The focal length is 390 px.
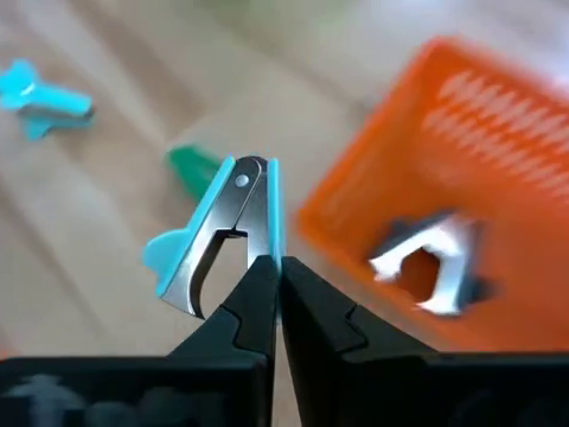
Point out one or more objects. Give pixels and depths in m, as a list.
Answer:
- table (14,239): 0.219 m
- orange bin (499,191): 0.211 m
- light-blue staple remover (216,242): 0.130 m

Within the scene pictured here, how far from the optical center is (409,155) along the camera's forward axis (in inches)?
8.61

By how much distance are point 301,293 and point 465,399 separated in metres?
0.05

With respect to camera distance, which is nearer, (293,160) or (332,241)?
(332,241)

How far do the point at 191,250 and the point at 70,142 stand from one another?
16.4 cm

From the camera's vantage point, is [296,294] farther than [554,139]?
No

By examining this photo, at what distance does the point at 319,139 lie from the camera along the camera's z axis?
0.747 ft

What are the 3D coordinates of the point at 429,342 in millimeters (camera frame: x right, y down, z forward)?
(69, 62, 192)

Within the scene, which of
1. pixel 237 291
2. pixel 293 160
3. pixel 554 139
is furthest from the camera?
pixel 293 160

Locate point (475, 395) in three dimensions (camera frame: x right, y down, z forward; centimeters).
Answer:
(1.7, 1.7, 3.6)

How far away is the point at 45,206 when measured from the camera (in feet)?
0.74

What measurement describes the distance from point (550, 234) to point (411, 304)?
0.11 meters

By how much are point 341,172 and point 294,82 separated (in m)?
0.10

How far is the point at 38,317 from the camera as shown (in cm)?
20.4

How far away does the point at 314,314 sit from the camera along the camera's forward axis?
7.4 centimetres

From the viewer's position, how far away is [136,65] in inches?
9.94

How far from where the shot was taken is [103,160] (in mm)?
232

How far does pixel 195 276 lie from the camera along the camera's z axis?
0.13 metres
